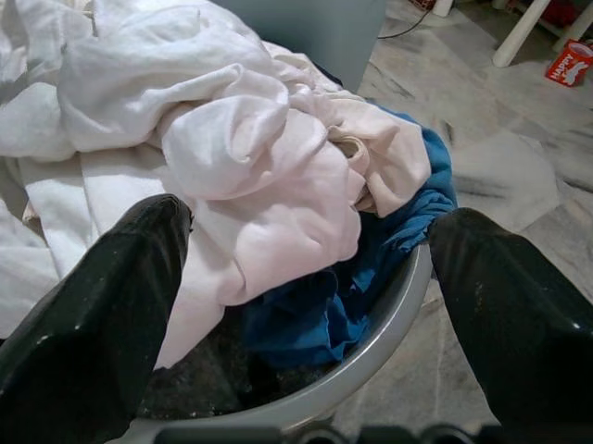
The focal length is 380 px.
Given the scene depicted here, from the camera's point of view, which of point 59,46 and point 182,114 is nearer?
point 182,114

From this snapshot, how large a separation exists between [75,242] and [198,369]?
0.346ft

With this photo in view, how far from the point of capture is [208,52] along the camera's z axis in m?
0.186

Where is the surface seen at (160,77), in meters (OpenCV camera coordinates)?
(-0.060, -0.064, 0.170)

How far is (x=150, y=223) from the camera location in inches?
3.18

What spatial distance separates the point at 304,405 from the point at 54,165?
0.559 ft

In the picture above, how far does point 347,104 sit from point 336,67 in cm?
22.1

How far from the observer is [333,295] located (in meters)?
0.247

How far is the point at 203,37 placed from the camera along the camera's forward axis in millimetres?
193

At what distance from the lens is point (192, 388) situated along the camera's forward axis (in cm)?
21.3

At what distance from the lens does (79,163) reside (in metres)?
0.174

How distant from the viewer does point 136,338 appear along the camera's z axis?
0.070 metres

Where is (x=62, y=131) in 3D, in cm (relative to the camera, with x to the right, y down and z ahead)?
(-10.2, -3.9, 16.7)

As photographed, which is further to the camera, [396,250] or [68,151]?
[396,250]

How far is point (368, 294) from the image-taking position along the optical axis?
10.47 inches

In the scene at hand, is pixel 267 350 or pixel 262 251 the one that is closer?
pixel 262 251

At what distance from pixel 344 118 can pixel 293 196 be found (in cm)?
8.4

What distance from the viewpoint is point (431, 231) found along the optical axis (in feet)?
0.348

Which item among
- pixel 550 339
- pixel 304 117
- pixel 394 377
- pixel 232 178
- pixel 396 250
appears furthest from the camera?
pixel 394 377

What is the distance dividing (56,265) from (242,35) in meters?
0.150

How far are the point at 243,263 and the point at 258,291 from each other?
0.061ft

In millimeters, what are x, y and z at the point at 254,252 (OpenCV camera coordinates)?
(-18, 14, 168)

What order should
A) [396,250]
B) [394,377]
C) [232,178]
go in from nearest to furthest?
[232,178] → [396,250] → [394,377]
